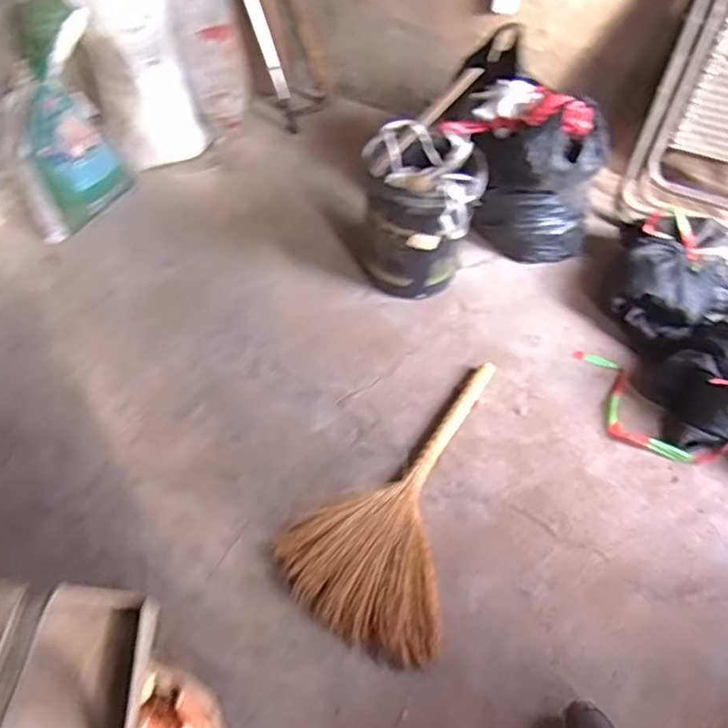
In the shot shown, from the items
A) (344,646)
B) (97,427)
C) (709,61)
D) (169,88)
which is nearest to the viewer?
(344,646)

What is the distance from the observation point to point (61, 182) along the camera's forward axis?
1.824m

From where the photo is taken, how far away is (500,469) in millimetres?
1464

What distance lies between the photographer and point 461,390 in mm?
1589

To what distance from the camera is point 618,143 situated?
213.1cm

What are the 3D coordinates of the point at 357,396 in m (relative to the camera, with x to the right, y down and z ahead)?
(-0.017, 0.081, 1.590)

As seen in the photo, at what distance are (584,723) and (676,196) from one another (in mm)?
1566

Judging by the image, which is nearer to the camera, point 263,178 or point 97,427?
point 97,427

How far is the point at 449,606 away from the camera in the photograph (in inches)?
48.46

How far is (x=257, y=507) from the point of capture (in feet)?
4.523

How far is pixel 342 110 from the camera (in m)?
2.452

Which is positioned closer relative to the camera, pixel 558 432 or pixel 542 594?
pixel 542 594

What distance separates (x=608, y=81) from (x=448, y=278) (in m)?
0.880

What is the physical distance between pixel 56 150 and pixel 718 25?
6.101 ft

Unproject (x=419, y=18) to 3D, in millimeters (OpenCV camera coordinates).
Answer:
(192, -1203, 2155)

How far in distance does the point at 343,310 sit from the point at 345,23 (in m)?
1.208

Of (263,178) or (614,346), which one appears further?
(263,178)

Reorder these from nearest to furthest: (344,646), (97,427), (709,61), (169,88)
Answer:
(344,646)
(97,427)
(709,61)
(169,88)

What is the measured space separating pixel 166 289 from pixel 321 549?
2.950 feet

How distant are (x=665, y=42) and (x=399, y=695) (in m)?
1.862

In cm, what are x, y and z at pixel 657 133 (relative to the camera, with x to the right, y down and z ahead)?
(88.6, -69.5, 186.0)

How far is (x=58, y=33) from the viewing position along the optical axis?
5.617 ft

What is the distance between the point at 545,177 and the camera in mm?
1644
